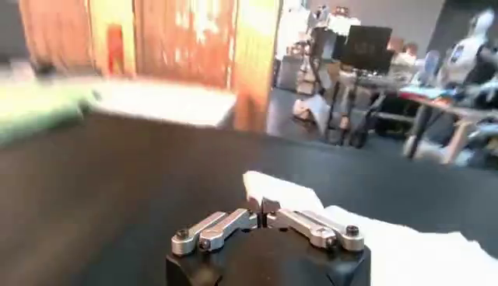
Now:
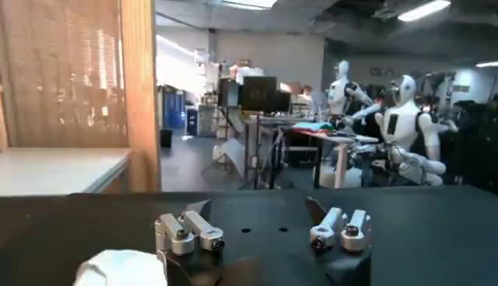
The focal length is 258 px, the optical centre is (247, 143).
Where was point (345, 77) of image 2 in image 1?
[482, 35]
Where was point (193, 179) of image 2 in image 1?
[272, 129]
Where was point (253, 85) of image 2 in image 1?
[358, 36]
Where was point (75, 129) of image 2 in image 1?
[187, 64]
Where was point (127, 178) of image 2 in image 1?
[232, 118]
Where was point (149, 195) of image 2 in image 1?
[279, 139]
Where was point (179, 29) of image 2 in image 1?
out of view
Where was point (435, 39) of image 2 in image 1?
out of view
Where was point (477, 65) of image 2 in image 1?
out of view
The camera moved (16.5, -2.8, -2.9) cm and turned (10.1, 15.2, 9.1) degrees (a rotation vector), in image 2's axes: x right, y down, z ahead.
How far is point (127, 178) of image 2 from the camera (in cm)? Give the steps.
Match in image 1: (232, 118)
Lens distortion: small
Corrected for the turn = (232, 118) rotated by (-10.1, -15.2, -9.1) degrees = (160, 172)
Parallax in x = 160 - 127 = 33 px
Pixels from centre = 160 - 247 = -87 px
Depth = (focal length · move right - pixels from centre · move ahead) / parallax = (258 · 16.5 - (-87) · (-2.9)) / 33 = (4257 - 252.3) / 33 = 4004.7 / 33 = 121.4 cm
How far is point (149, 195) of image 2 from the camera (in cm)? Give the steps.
Match in image 1: (279, 139)
Lens distortion: small
Corrected for the turn = (279, 139) rotated by (-10.1, -15.2, -9.1) degrees = (213, 185)
Parallax in x = 213 - 149 = 64 px
Pixels from centre = 213 - 247 = -34 px
Depth = (focal length · move right - pixels from centre · move ahead) / parallax = (258 · 16.5 - (-34) · (-2.9)) / 64 = (4257 - 98.6) / 64 = 4158.4 / 64 = 65.0 cm
